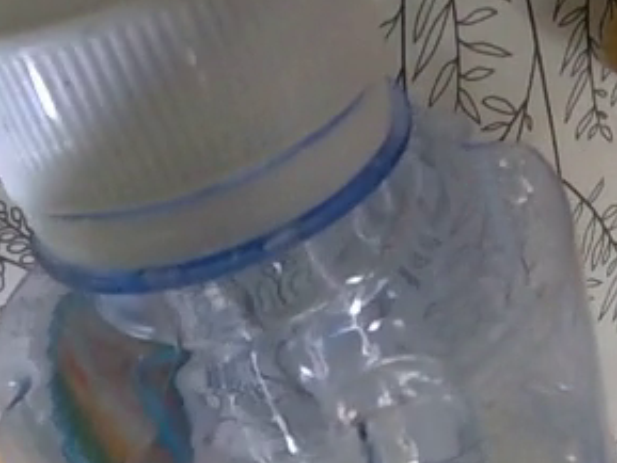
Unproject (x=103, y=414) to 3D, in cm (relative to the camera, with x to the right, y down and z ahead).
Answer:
(-2.3, 2.1, 9.2)

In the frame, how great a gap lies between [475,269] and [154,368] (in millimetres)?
40

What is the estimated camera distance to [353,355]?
0.094 meters

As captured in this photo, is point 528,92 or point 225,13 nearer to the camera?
point 225,13

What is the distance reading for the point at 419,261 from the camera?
3.78 inches

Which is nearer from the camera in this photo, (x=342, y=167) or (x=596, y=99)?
(x=342, y=167)

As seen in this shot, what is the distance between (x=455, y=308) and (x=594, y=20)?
0.145 ft

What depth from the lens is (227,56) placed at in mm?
75

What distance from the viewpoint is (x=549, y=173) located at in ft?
0.394

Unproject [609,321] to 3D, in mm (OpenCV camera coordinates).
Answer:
(50, 15, 138)

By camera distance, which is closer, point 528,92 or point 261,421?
point 261,421

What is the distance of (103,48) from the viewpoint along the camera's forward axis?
0.237ft

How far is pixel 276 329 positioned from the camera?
9.0 centimetres

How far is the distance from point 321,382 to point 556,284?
0.148 feet

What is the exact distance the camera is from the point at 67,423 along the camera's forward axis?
0.309 ft

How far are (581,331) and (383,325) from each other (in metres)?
0.049

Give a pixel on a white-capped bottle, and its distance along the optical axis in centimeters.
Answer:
(323,414), 9.5 centimeters

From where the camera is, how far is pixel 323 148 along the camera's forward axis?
0.276ft
